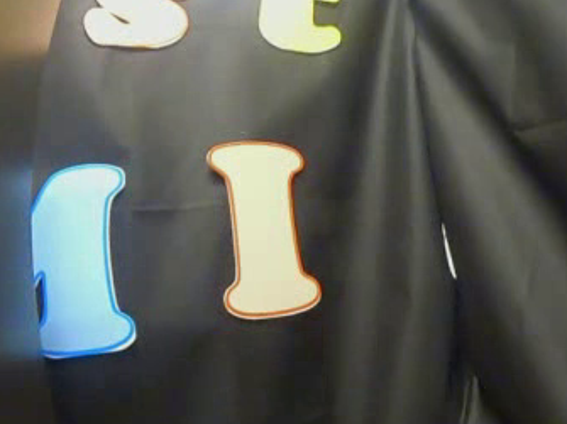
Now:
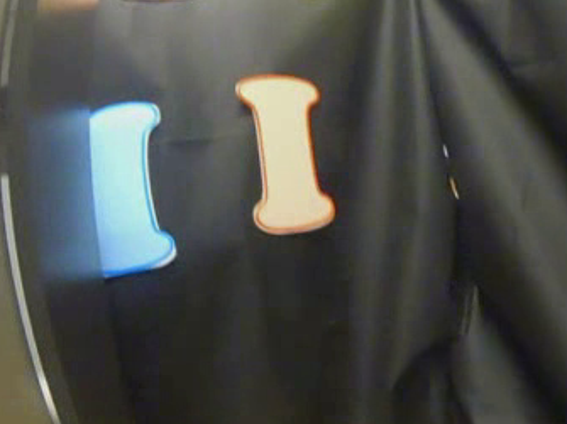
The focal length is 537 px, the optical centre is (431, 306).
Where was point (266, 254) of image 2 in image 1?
[241, 342]
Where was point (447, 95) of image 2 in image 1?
[446, 163]
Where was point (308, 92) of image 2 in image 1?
[291, 159]
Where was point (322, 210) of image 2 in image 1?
[305, 293]
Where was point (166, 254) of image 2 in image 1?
[125, 337]
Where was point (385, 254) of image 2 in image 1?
[374, 341]
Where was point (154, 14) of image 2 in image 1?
[128, 66]
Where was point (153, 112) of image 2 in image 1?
[117, 176]
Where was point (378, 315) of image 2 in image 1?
[365, 406]
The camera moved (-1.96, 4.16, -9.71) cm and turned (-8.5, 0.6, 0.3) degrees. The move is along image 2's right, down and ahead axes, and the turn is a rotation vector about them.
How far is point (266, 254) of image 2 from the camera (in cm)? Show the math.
Match in image 1: (241, 342)
Lens distortion: too large to triangulate
Depth by eye ≈ 87.4 cm
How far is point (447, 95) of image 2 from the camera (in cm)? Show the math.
Match in image 1: (446, 163)
Lens distortion: too large to triangulate
Depth by eye ≈ 93.6 cm
